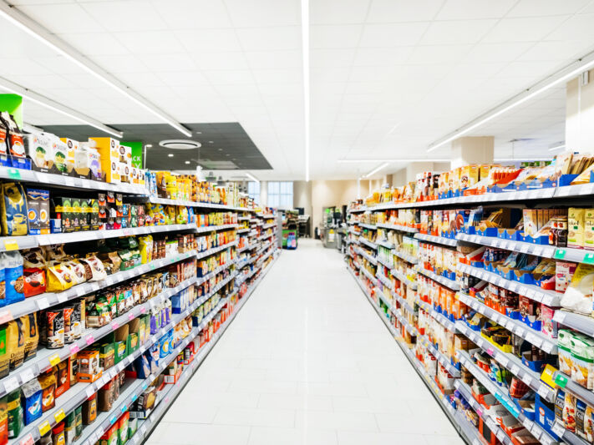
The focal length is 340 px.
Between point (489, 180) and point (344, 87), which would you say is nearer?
point (489, 180)

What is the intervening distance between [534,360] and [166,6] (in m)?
4.33

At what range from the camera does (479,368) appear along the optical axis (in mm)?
2523

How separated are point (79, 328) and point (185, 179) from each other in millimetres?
2031

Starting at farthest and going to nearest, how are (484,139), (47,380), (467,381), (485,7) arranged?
(484,139) > (485,7) > (467,381) > (47,380)

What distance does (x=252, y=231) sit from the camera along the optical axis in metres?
8.49

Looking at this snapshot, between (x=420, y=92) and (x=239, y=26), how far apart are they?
11.7 feet

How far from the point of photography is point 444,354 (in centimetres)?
312

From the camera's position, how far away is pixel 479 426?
250 centimetres

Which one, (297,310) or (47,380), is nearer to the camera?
(47,380)

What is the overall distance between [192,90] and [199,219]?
2.93 meters

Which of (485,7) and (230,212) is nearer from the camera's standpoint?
(485,7)

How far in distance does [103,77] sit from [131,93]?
0.81 metres

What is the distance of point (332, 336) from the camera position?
4810mm

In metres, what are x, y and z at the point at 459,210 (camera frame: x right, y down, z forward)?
(1.41, -0.10, 2.95)

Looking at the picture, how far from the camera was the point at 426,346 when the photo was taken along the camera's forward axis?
11.6ft

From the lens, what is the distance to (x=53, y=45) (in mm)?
4065

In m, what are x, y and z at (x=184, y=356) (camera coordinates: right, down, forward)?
(-1.20, 1.43, 3.53)

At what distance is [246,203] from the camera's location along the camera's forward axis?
7.41 metres

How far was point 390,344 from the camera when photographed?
179 inches

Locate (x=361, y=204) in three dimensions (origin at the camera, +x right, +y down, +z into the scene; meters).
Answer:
(1.92, -0.55, 10.15)

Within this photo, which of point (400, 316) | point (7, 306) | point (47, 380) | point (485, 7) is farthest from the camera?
point (400, 316)

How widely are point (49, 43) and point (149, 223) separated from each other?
3.14 m
